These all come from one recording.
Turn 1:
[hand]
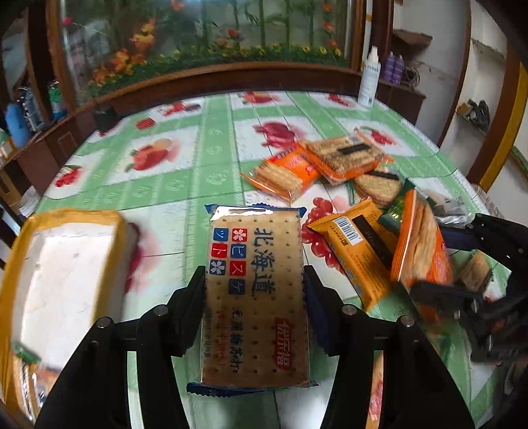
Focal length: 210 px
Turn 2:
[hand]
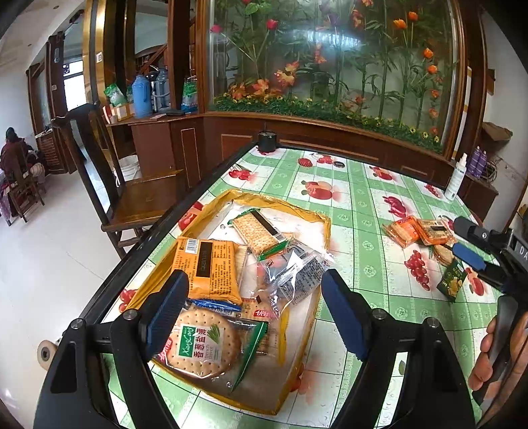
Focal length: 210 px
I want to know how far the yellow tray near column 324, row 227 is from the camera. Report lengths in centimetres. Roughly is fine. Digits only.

32

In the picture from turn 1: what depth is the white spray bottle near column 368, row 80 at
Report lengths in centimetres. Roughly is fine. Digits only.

39

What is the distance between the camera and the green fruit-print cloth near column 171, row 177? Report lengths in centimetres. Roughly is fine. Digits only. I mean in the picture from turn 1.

24

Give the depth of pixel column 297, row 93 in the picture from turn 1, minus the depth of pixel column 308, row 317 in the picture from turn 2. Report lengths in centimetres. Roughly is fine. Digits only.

26

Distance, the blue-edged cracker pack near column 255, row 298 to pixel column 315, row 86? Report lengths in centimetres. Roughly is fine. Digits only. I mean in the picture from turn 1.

130

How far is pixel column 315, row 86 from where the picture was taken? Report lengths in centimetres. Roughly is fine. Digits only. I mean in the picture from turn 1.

106

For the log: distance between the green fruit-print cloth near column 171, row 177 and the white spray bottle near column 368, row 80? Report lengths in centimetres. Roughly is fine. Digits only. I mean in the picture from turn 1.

51

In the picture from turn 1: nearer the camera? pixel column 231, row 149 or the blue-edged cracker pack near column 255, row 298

blue-edged cracker pack near column 255, row 298

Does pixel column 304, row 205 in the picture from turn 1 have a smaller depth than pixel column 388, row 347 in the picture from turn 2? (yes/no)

no

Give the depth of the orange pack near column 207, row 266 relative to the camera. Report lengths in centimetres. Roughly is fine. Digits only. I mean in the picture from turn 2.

21

